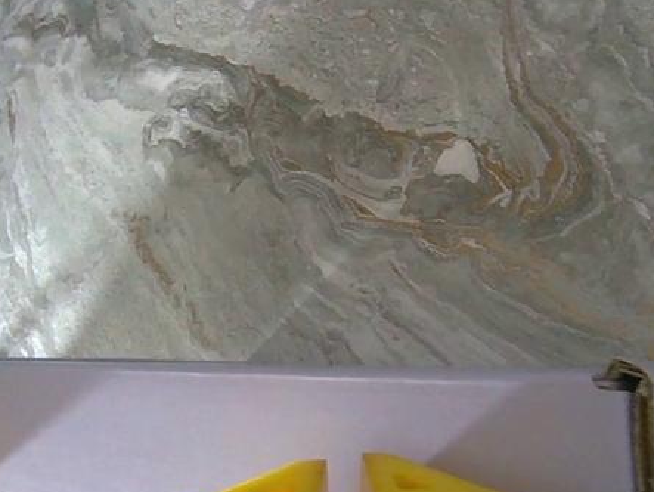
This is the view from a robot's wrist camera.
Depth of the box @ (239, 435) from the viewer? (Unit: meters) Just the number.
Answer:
0.114
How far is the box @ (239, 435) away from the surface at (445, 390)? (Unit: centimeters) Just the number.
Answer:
4.6
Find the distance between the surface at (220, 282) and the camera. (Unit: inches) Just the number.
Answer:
12.7
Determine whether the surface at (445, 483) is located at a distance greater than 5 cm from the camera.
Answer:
yes
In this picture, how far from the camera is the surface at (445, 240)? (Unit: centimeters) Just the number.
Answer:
25.1
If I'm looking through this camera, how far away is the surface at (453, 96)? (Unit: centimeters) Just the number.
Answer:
26.1
